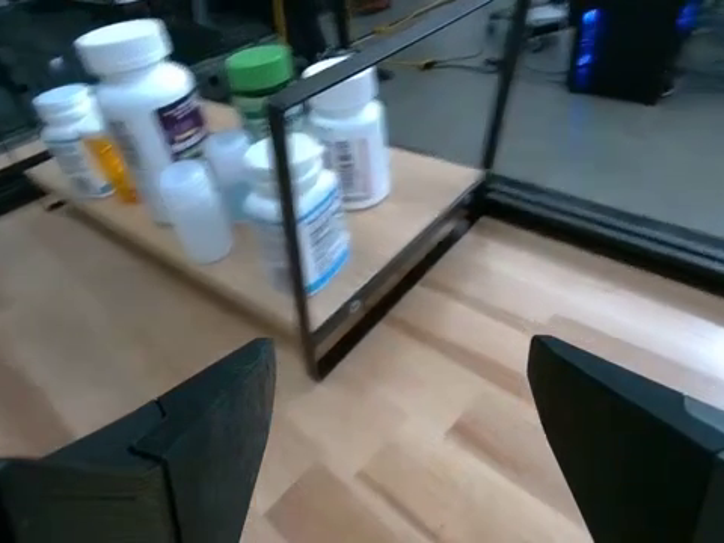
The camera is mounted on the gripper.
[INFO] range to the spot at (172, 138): 322 millimeters
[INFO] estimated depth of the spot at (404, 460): 247 millimeters
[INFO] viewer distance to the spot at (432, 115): 2529 millimeters
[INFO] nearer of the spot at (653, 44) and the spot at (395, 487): The spot at (395, 487)
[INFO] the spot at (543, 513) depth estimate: 219 millimeters
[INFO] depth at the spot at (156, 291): 378 millimeters
